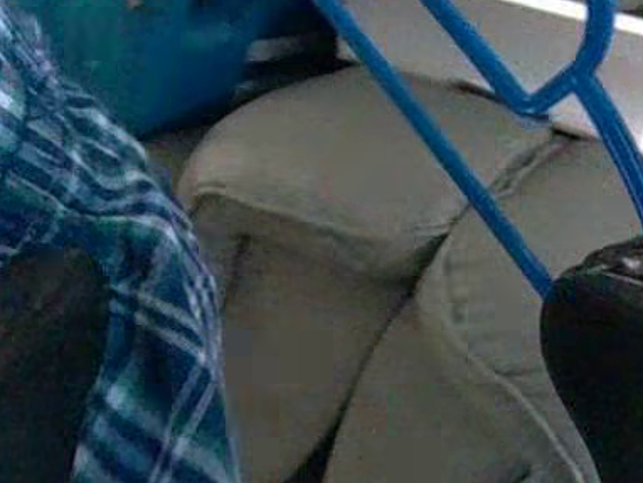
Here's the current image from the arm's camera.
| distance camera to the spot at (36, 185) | 4.5 in |
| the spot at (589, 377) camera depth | 3.6 in |
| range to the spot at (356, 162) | 19.9 in |
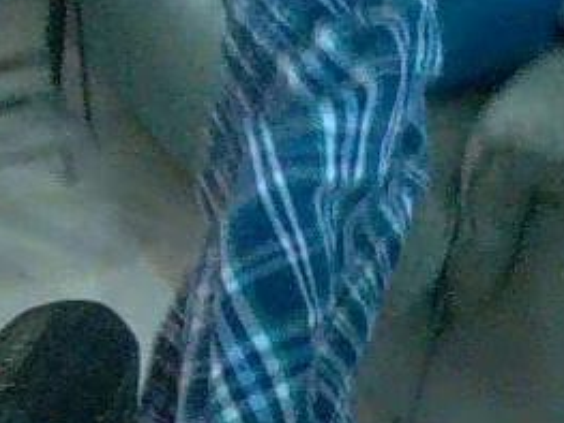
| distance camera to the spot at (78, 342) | 3.1 in |
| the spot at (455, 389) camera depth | 34.6 in |
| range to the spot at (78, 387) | 3.1 in |
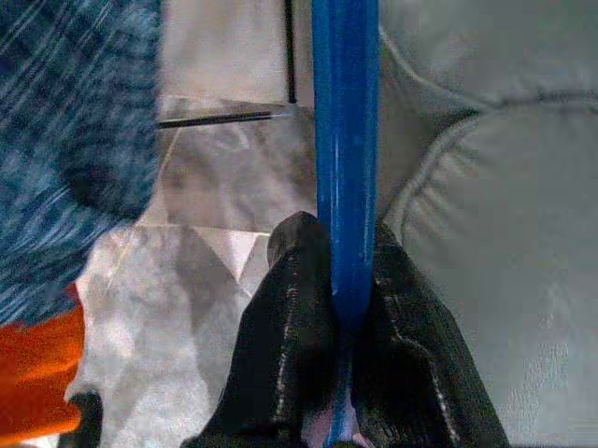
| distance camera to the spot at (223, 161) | 31.5 in |
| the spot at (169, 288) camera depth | 29.1 in |
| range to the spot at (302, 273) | 2.7 in |
